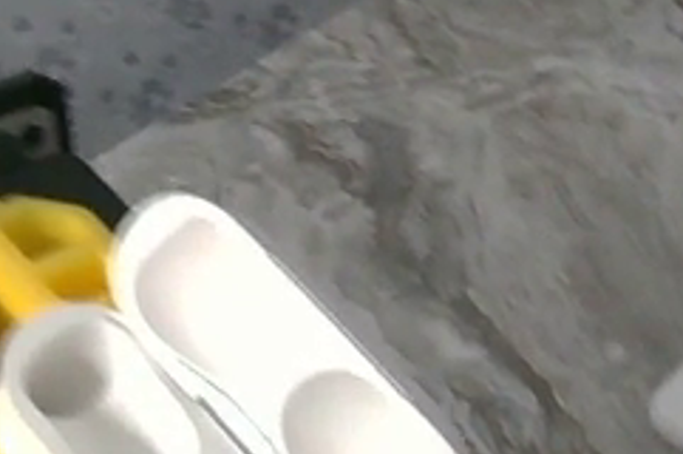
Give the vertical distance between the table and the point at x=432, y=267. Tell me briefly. It's 0.0 cm up.
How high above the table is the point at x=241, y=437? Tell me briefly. Its height is 33.2 cm.
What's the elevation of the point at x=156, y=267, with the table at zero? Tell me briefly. It's 34.2 cm up.
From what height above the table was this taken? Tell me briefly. It's 43.8 cm up.
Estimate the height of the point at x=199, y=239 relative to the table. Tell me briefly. It's 34.4 cm up.
